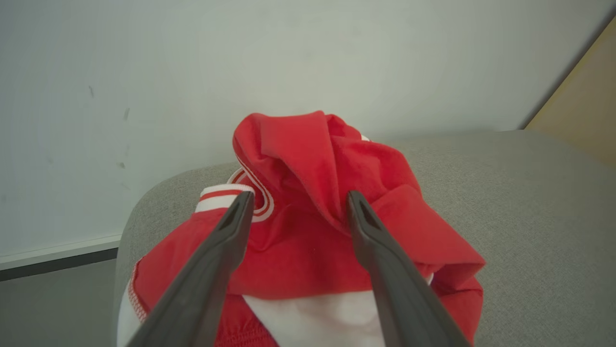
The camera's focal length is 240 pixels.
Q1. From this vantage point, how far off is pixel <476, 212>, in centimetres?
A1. The depth is 25.6 centimetres.

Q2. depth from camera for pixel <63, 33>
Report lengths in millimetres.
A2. Depth: 237 millimetres.

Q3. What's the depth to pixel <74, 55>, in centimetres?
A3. Depth: 25.3 centimetres.

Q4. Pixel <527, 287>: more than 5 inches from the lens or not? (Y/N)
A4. Y

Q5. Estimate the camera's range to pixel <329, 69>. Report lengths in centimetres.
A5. The camera is 36.9 centimetres from pixel <329, 69>.

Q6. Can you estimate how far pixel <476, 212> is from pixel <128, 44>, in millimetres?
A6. Straight line: 449 millimetres.

